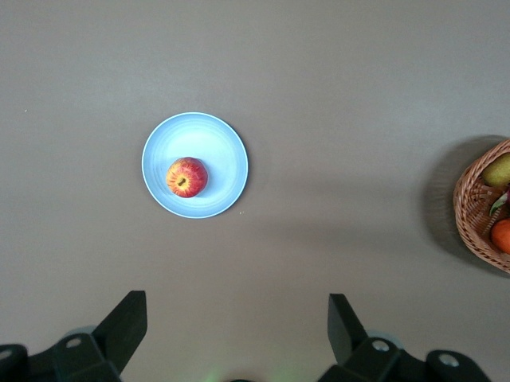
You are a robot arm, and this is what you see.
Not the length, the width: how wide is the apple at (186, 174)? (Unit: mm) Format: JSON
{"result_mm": 72}

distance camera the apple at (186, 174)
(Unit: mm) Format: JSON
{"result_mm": 538}

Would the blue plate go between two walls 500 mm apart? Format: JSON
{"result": true}

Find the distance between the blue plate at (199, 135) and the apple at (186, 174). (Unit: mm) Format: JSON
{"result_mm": 89}

